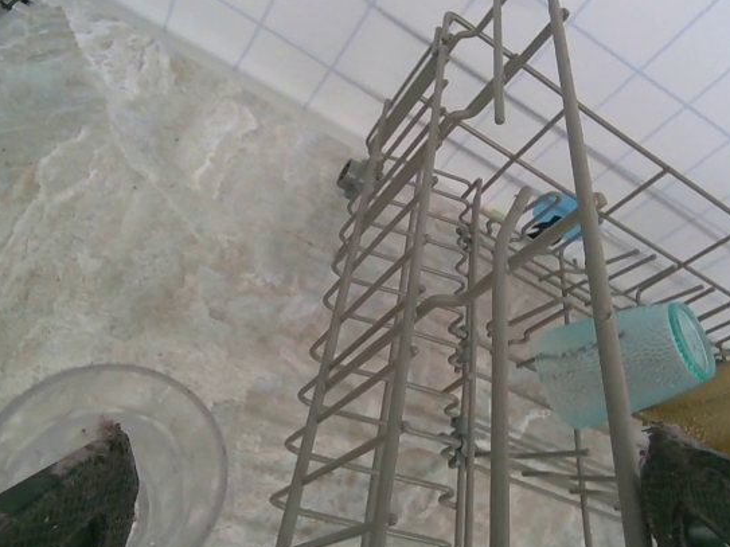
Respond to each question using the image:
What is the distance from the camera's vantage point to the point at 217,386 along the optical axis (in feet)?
1.043

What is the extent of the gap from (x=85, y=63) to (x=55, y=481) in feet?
1.347

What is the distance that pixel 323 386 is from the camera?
333 millimetres

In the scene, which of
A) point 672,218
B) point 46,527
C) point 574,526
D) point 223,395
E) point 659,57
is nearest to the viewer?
point 46,527

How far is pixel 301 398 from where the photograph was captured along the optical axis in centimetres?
33.8

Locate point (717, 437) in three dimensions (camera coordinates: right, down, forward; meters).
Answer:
(0.275, 0.128, 0.397)

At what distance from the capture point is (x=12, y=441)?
7.60 inches

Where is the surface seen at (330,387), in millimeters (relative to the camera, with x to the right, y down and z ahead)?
(-23, 74, 344)

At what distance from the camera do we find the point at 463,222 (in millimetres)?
511

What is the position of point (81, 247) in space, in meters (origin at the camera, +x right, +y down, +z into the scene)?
(-0.171, -0.015, 0.322)

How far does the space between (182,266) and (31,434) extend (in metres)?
0.159

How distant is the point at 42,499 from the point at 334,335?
0.283m

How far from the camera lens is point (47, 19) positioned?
40.5cm

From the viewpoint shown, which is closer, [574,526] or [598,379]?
[598,379]

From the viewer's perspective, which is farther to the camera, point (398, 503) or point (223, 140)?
point (223, 140)

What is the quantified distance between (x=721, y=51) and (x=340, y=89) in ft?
1.098

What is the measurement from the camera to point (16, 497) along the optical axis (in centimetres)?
7.0

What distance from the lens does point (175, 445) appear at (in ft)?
0.794

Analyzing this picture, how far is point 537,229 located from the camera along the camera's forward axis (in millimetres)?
605

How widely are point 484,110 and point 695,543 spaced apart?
477 mm

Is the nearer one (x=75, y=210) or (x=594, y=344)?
(x=75, y=210)

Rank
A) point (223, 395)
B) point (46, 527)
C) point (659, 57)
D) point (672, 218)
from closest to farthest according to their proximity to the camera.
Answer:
point (46, 527), point (223, 395), point (659, 57), point (672, 218)

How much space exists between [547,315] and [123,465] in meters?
0.482
